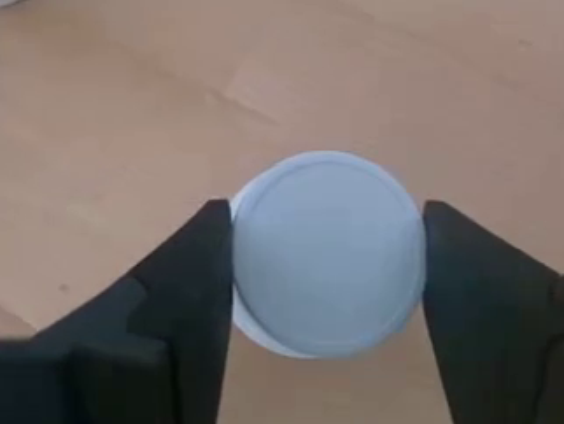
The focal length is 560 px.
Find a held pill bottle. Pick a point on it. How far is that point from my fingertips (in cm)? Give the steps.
Where the fingertips would meet: at (318, 239), depth ≈ 10.9 cm
Held pill bottle: at (328, 251), depth ≈ 9.4 cm
Ahead = object depth − fingertip depth = 9.4 − 10.9 = -1.5 cm
Right of the fingertips ≈ 0.0 cm
Down from the fingertips ≈ -0.1 cm
Distance = √(ahead² + right² + down²) = √((-1.5)² + 0.0² + (-0.1)²) = 1.5 cm
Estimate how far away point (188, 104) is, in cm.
18.7
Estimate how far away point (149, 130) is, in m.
0.186
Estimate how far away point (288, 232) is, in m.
0.095
